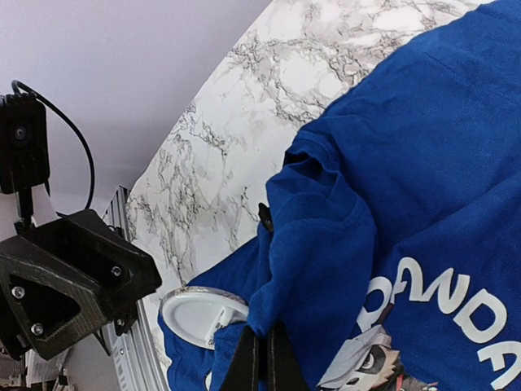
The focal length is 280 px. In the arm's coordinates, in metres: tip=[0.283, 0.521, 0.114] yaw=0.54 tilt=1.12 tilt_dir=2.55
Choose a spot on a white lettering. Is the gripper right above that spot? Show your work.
White lettering: at (478, 336)
Spot straight below the gripper: (350, 328)
Error right in the image ~ 0.076 m
Error up in the image ~ -0.019 m
Image right, in the arm's axes = (cos(yaw), sin(yaw)) = (cos(0.54), sin(0.54)) = (0.858, 0.514)
Image up, in the arm's axes = (-sin(yaw), cos(yaw)) = (-0.514, 0.858)
Move = error right * image right + error up * image up = 0.076 * (0.858, 0.514) + (-0.019) * (-0.514, 0.858) = (0.075, 0.023) m
Goal = tip + move = (0.283, 0.521) + (0.075, 0.023) = (0.358, 0.544) m
Length of the move = sqrt(0.075**2 + 0.023**2) = 0.078 m
Lined up (within 0.02 m)? 0.078 >= 0.02, so no
